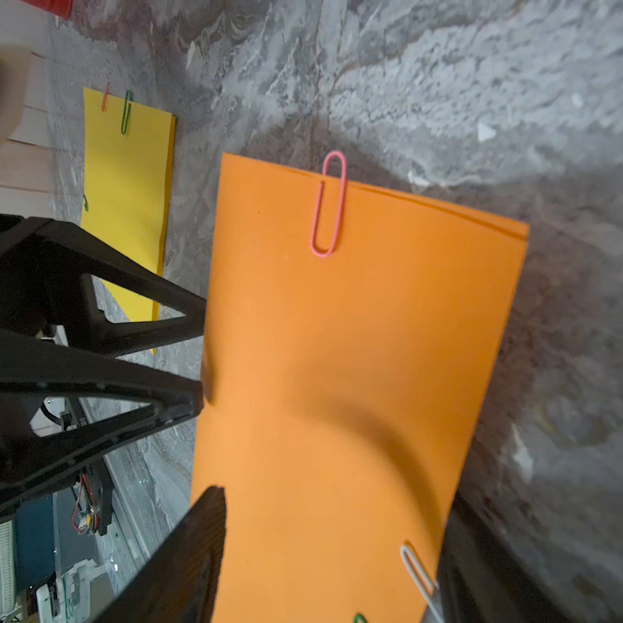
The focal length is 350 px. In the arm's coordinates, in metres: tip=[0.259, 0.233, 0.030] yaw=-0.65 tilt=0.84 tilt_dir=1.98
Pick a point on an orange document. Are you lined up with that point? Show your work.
Orange document: pixel (353, 342)
Where the gripper would land if it went straight down: (334, 505)
Error right in the image ≈ -0.003 m
Error up in the image ≈ 0.040 m
Image right, in the arm's axes = (cos(yaw), sin(yaw)) = (cos(-0.65), sin(-0.65)) = (0.796, -0.605)
Image up, in the arm's axes = (-sin(yaw), cos(yaw)) = (0.605, 0.796)
Move = error right · image right + error up · image up = -0.003 · (0.796, -0.605) + 0.040 · (0.605, 0.796) = (0.022, 0.034) m
Target = tip + move = (0.259, 0.233) + (0.022, 0.034) = (0.281, 0.267) m
Length of the move = √(0.022² + 0.034²) = 0.040 m
Lined up (within 0.02 m)? 0.040 ≥ 0.02, so no
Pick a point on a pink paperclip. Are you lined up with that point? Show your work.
Pink paperclip: pixel (332, 154)
Where the gripper would land if it went straight down: (334, 505)
Error right in the image ≈ -0.019 m
Error up in the image ≈ 0.095 m
Image right, in the arm's axes = (cos(yaw), sin(yaw)) = (cos(-0.65), sin(-0.65)) = (0.796, -0.605)
Image up, in the arm's axes = (-sin(yaw), cos(yaw)) = (0.605, 0.796)
Move = error right · image right + error up · image up = -0.019 · (0.796, -0.605) + 0.095 · (0.605, 0.796) = (0.042, 0.087) m
Target = tip + move = (0.259, 0.233) + (0.042, 0.087) = (0.301, 0.320) m
Length of the move = √(0.042² + 0.087²) = 0.097 m
Lined up (within 0.02 m)? 0.097 ≥ 0.02, so no
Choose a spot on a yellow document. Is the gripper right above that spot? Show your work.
Yellow document: pixel (128, 161)
Where the gripper would land if it went straight down: (334, 505)
Error right in the image ≈ -0.229 m
Error up in the image ≈ 0.134 m
Image right, in the arm's axes = (cos(yaw), sin(yaw)) = (cos(-0.65), sin(-0.65)) = (0.796, -0.605)
Image up, in the arm's axes = (-sin(yaw), cos(yaw)) = (0.605, 0.796)
Move = error right · image right + error up · image up = -0.229 · (0.796, -0.605) + 0.134 · (0.605, 0.796) = (-0.101, 0.245) m
Target = tip + move = (0.259, 0.233) + (-0.101, 0.245) = (0.158, 0.478) m
Length of the move = √((-0.101)² + 0.245²) = 0.265 m
Lined up (within 0.02 m)? 0.265 ≥ 0.02, so no
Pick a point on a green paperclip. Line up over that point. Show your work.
Green paperclip: pixel (128, 100)
Where the gripper would land if it went straight down: (334, 505)
Error right in the image ≈ -0.223 m
Error up in the image ≈ 0.172 m
Image right, in the arm's axes = (cos(yaw), sin(yaw)) = (cos(-0.65), sin(-0.65)) = (0.796, -0.605)
Image up, in the arm's axes = (-sin(yaw), cos(yaw)) = (0.605, 0.796)
Move = error right · image right + error up · image up = -0.223 · (0.796, -0.605) + 0.172 · (0.605, 0.796) = (-0.073, 0.272) m
Target = tip + move = (0.259, 0.233) + (-0.073, 0.272) = (0.186, 0.505) m
Length of the move = √((-0.073)² + 0.272²) = 0.282 m
Lined up before moving (within 0.02 m)? 0.282 ≥ 0.02, so no
